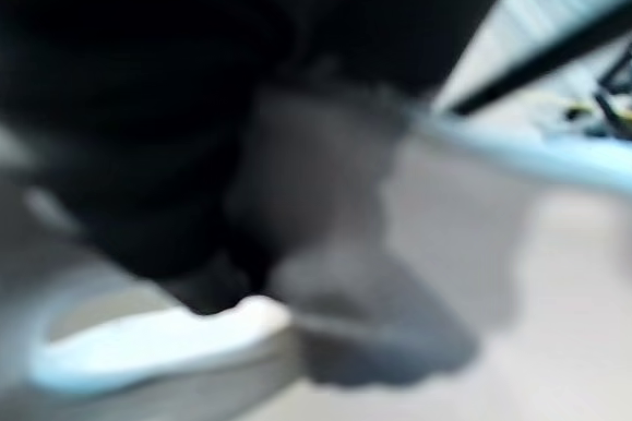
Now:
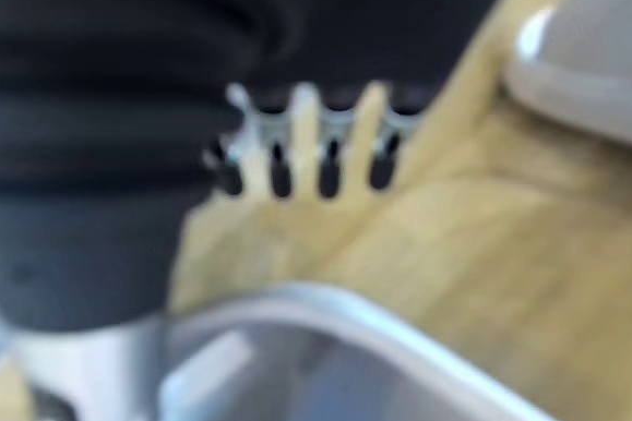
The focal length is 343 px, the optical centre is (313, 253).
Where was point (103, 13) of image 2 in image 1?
on the gripper
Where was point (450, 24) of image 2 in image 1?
on the gripper
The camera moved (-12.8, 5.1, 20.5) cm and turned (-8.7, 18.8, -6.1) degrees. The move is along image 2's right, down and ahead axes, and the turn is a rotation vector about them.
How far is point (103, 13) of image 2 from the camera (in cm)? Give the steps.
Same point in image 1: it moves with the camera, so can't triangulate
Estimated depth ≈ 4.2 cm
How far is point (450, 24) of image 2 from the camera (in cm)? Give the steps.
Same point in image 1: it moves with the camera, so can't triangulate
Estimated depth ≈ 7.0 cm
